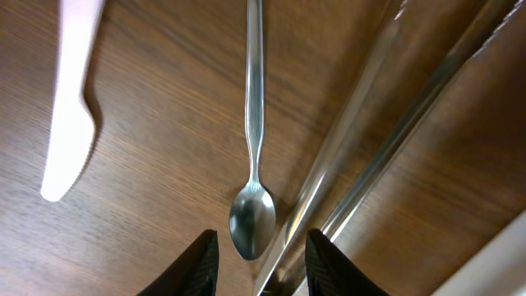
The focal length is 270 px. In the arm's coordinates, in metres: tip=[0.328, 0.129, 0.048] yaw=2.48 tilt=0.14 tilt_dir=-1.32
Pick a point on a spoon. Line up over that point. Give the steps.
Spoon: pixel (252, 210)
Going straight down, the gripper lands at: (273, 172)
Gap right in the image ≈ -0.011 m
Gap up in the image ≈ -0.023 m
Image right, in the arm's axes = (cos(yaw), sin(yaw)) = (cos(2.48), sin(2.48)) = (-0.789, 0.614)
Image up, in the arm's axes = (-sin(yaw), cos(yaw)) = (-0.614, -0.789)
Move = gap right × image right + gap up × image up = -0.011 × (-0.789, 0.614) + (-0.023) × (-0.614, -0.789) = (0.023, 0.011) m
Target = tip + move = (0.328, 0.129) + (0.023, 0.011) = (0.351, 0.140) m
Distance to move = √(0.023² + 0.011²) = 0.025 m
Lined up before moving (within 0.02 m)? 0.025 ≥ 0.02, so no
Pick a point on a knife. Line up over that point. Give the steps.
Knife: pixel (71, 135)
Going straight down, the gripper lands at: (273, 172)
Gap right in the image ≈ -0.115 m
Gap up in the image ≈ 0.018 m
Image right, in the arm's axes = (cos(yaw), sin(yaw)) = (cos(2.48), sin(2.48)) = (-0.789, 0.614)
Image up, in the arm's axes = (-sin(yaw), cos(yaw)) = (-0.614, -0.789)
Move = gap right × image right + gap up × image up = -0.115 × (-0.789, 0.614) + 0.018 × (-0.614, -0.789) = (0.080, -0.085) m
Target = tip + move = (0.328, 0.129) + (0.080, -0.085) = (0.408, 0.044) m
Distance to move = √(0.080² + (-0.085)²) = 0.117 m
Lined up before moving (within 0.02 m)? 0.117 ≥ 0.02, so no
